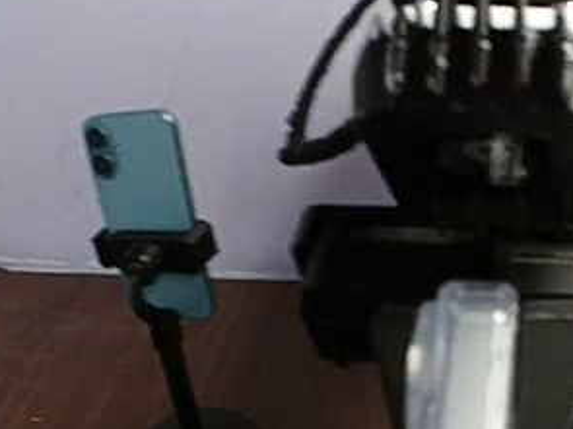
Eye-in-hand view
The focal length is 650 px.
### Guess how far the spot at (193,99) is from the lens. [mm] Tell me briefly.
About 745 mm from the camera.

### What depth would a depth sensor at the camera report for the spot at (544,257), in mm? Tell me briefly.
139 mm or so.

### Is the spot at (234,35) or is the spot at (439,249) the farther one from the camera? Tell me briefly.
That would be the spot at (234,35).

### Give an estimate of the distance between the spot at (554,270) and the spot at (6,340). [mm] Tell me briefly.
684 mm or so.

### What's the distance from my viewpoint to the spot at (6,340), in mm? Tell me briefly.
Maybe 691 mm.

